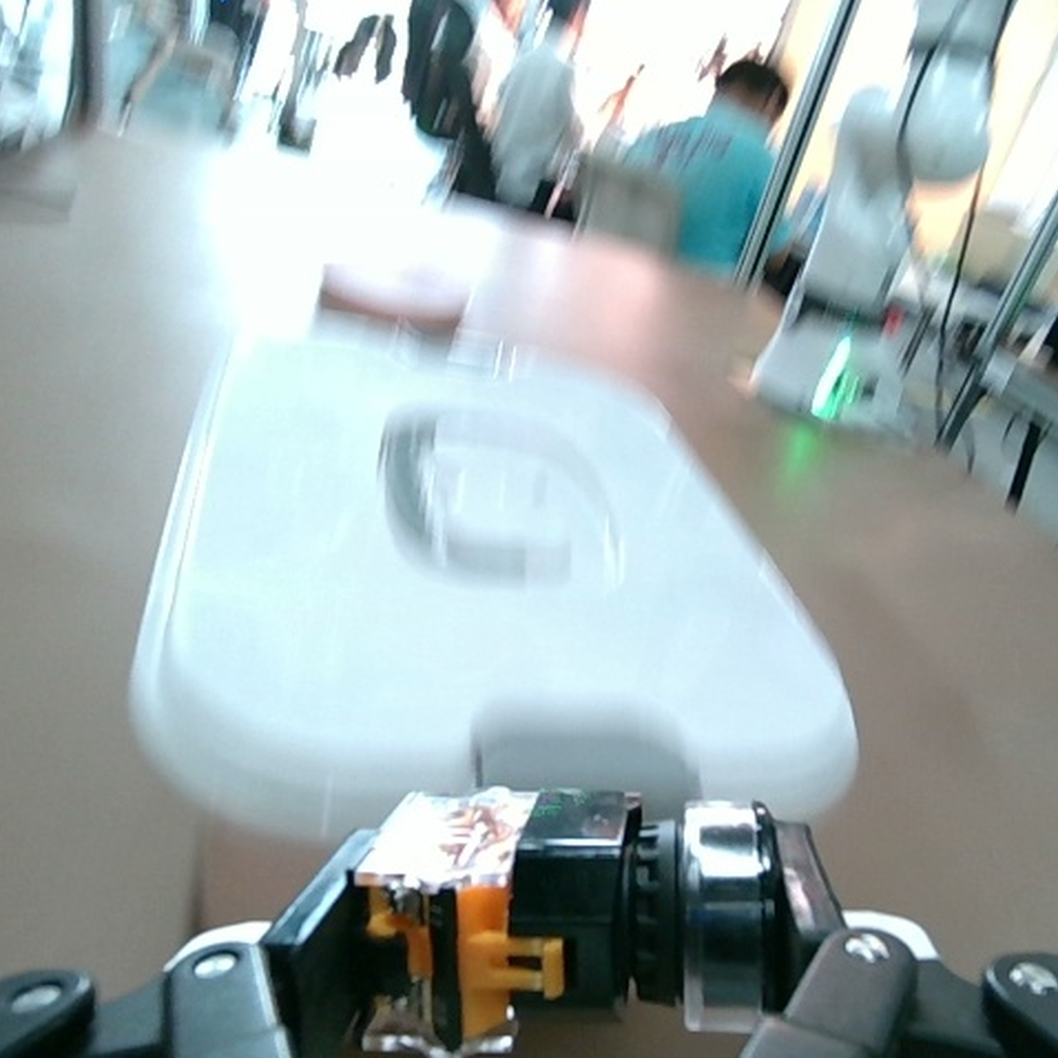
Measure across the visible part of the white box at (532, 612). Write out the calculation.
True size ~ 24.1 cm
Edges: (155, 566), (827, 649)
Size in pixels = sqrt((827 - 155)**2 + (649 - 566)**2) = 677 px
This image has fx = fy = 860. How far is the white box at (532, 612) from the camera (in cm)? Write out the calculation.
Distance = focal length * true size / size in pixels = 860 * 24.1 / 677 = 30.6 cm
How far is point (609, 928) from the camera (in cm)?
12.8
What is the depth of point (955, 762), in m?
0.563
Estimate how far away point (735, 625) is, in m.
0.334
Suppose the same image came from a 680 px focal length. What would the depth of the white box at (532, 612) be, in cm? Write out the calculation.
Distance = focal length * true size / size in pixels = 680 * 24.1 / 677 = 24.2 cm
